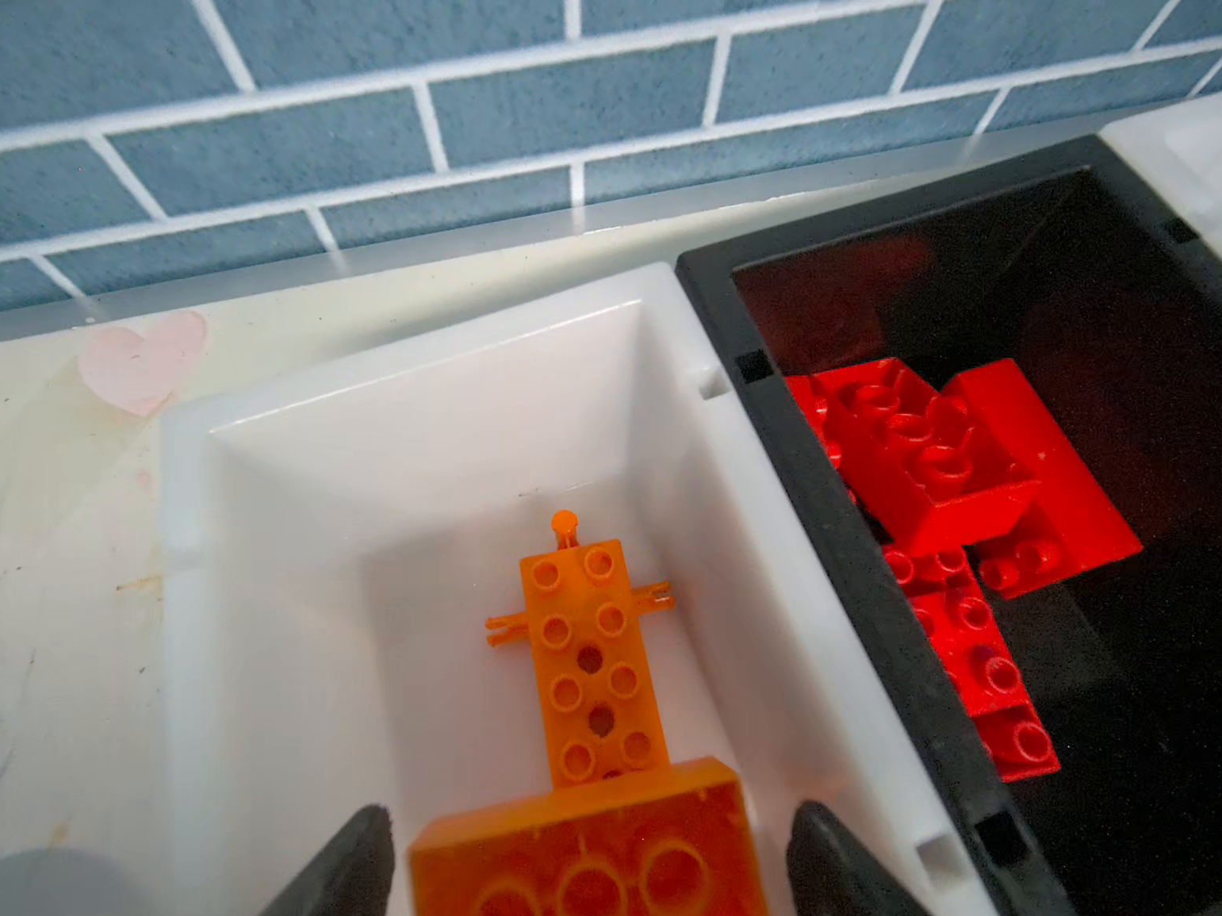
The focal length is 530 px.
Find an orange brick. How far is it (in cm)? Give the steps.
Pixel: (603, 867)
Edge pixels: (414, 909), (753, 851)
Size in pixels = sqrt((753 - 414)^2 + (909 - 851)^2) = 344 px
Actual size ≈ 5.5 cm
Depth = focal length * actual size / size in pixels = 530 * 5.5 / 344 = 8.5 cm
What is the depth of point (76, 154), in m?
0.208
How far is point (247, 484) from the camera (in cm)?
12.5
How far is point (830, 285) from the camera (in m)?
0.142
